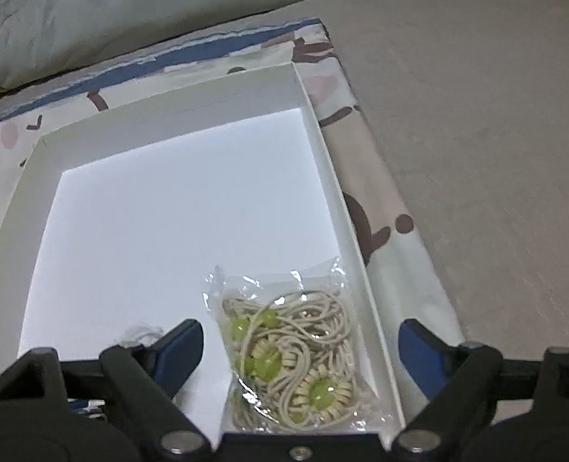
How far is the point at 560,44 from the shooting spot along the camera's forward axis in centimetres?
40.7

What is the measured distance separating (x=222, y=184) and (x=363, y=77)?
0.20 metres

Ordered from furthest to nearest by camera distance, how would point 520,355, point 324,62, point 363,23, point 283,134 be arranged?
1. point 363,23
2. point 324,62
3. point 283,134
4. point 520,355

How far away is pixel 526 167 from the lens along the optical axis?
0.30 m

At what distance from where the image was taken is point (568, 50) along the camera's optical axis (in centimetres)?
39.8

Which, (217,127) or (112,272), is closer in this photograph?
(112,272)

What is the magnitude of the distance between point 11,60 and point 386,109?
24.30 inches

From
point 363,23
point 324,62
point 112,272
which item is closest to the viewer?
point 112,272

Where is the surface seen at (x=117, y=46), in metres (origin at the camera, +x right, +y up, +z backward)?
(-0.265, 0.288, -0.550)

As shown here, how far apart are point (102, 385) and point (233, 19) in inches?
23.49

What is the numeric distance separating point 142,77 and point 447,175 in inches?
14.08

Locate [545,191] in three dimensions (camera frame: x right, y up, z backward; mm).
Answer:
(214, 32, -282)

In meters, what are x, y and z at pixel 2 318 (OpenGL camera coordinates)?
(-0.223, -0.069, -0.257)

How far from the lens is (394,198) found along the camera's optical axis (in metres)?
0.26

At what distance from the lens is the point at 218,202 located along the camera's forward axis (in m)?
0.32

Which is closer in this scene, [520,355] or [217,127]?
[520,355]

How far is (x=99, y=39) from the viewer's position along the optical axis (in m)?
0.54

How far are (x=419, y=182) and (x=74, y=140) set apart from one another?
33.2 cm

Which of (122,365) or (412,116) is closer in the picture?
(122,365)

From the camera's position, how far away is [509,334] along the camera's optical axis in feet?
0.73

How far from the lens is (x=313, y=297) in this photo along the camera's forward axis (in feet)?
0.73

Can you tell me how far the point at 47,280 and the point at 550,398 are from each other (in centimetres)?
34.8

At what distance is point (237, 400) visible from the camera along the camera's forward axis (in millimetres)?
195
